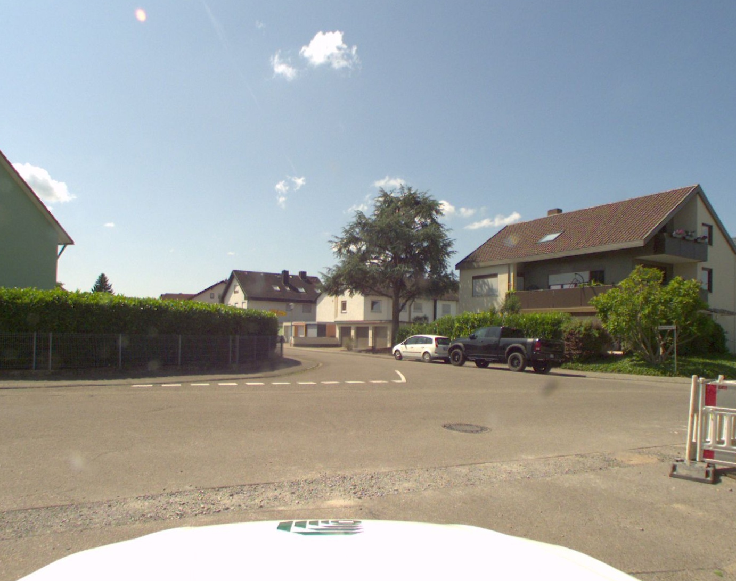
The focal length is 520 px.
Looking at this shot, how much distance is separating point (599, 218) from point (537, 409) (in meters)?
29.0

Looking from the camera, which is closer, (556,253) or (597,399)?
(597,399)

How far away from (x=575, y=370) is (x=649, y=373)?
3.05 m

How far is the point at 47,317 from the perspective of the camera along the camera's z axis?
46.0 feet

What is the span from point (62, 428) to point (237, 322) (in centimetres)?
1352

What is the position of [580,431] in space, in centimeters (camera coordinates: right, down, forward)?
(328, 221, 841)

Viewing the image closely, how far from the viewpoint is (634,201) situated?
3571 centimetres

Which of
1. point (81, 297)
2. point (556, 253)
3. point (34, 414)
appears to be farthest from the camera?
point (556, 253)

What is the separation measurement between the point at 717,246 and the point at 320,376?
28907mm

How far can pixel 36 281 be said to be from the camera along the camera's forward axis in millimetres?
25569

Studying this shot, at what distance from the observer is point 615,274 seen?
106 feet

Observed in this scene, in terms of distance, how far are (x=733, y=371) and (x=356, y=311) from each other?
4099 cm

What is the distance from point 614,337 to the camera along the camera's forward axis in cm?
2785

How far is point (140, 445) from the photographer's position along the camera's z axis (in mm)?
5942

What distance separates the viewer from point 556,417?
31.3 feet

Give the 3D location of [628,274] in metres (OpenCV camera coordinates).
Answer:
(14.78, -0.83, 31.83)

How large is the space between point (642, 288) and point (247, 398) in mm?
21547

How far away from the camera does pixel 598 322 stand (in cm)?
2720

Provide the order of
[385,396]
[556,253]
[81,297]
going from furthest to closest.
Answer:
1. [556,253]
2. [81,297]
3. [385,396]

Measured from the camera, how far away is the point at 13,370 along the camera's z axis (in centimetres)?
1329

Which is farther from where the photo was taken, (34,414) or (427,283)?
(427,283)

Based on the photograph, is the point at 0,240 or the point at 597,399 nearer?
the point at 597,399

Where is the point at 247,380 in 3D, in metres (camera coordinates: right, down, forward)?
(-3.70, 2.69, 15.16)
